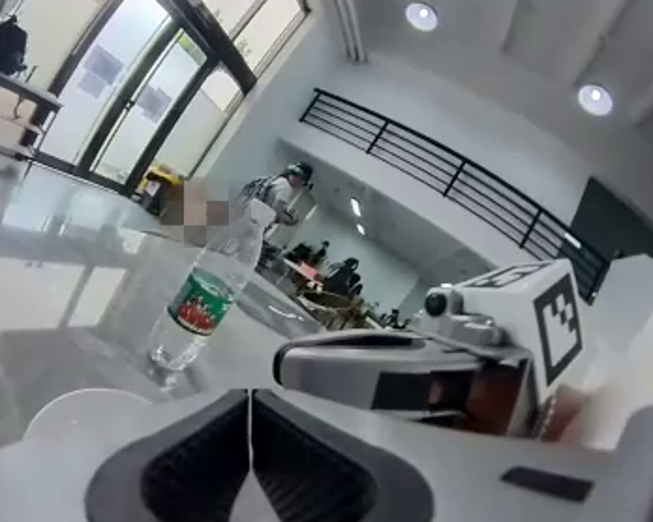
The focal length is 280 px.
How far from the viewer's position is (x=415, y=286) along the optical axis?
6558 mm

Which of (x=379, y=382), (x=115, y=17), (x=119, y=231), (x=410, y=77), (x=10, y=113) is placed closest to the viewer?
(x=379, y=382)

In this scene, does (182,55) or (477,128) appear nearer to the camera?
(182,55)

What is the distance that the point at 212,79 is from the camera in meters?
3.555

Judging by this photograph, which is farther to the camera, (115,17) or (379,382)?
(115,17)

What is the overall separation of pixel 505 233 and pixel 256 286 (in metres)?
4.878

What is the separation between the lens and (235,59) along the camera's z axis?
357.3 cm

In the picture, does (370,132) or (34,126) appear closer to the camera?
(34,126)

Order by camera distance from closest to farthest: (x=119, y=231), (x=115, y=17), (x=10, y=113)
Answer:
(x=119, y=231) → (x=10, y=113) → (x=115, y=17)

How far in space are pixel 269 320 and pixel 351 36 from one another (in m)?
6.065

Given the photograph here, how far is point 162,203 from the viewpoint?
349.0 cm

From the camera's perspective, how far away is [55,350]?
191 millimetres

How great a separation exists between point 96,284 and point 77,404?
0.223 m

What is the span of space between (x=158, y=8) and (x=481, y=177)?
543.1 centimetres

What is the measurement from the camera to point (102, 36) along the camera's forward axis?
189.6cm

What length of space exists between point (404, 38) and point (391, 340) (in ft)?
21.623

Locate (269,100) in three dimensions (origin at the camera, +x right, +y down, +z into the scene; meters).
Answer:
(-0.878, -2.801, 4.431)

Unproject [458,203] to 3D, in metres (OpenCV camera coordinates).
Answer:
(2.251, -0.929, 4.760)

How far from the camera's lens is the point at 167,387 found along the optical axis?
27.8 cm

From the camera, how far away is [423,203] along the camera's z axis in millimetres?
4844

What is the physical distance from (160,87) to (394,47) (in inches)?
187.85

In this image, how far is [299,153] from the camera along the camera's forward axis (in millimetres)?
5677

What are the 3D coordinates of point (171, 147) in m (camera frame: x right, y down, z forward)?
(-2.269, -1.750, 3.631)
